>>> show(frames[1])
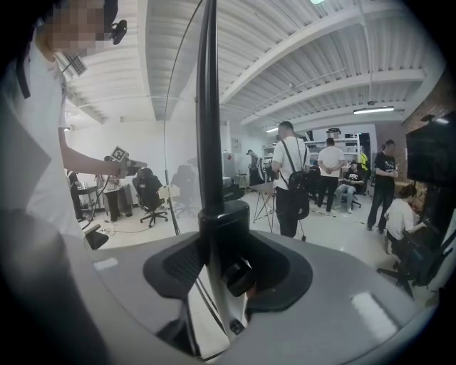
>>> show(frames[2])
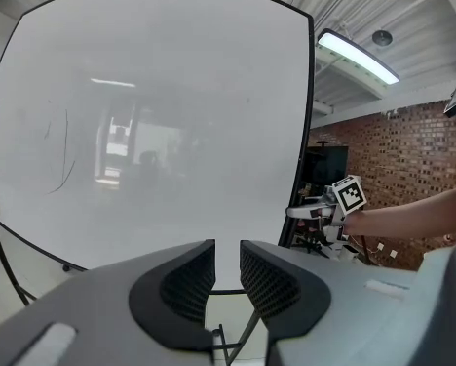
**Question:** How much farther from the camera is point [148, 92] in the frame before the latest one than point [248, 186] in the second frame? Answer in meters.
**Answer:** 1.14

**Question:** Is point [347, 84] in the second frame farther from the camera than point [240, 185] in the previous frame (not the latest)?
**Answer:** no

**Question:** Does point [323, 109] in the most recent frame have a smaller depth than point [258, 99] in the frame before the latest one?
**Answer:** no

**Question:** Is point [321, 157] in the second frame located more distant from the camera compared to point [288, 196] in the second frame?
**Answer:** yes

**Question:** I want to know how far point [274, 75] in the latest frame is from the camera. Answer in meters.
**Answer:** 0.31

